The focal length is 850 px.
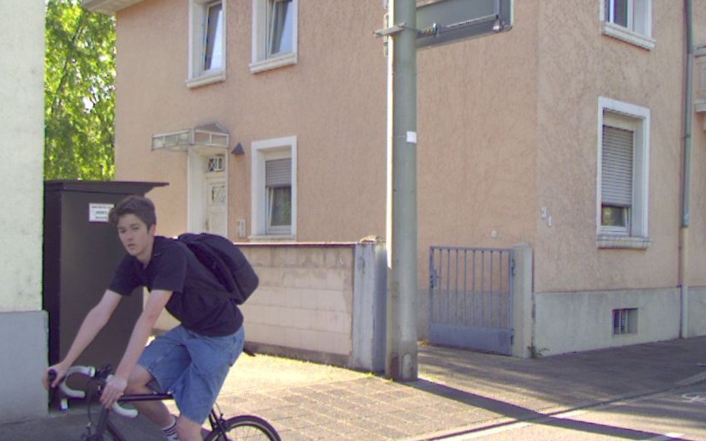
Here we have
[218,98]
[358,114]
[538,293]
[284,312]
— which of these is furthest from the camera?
[218,98]

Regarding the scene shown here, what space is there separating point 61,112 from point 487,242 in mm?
18807

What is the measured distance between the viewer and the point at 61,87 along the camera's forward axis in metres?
27.5

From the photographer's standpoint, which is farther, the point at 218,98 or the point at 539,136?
the point at 218,98

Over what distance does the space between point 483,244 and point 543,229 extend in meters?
0.86

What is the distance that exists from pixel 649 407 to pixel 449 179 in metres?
5.40

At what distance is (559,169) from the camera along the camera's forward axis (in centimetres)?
1292

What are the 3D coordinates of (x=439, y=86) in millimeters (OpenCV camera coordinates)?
(1336, -2025, 13779)

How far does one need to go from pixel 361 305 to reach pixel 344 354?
635 mm

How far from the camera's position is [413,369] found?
381 inches

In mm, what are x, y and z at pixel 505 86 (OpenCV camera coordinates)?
(2216, -1882, 12939)

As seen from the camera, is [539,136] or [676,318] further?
[676,318]

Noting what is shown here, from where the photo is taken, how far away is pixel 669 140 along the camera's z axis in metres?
15.5

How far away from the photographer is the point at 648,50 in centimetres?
1485

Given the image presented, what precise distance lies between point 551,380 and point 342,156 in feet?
20.2

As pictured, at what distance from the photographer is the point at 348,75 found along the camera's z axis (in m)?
15.1

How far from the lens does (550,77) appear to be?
12.7m

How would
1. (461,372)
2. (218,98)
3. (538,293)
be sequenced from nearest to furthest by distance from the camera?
(461,372) < (538,293) < (218,98)

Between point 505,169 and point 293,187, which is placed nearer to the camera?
point 505,169

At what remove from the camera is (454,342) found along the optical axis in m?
13.0

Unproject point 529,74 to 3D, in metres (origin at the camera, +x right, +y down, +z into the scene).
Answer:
(2.49, -2.00, 12.70)

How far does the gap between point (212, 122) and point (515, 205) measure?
7355mm

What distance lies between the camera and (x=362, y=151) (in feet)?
48.8
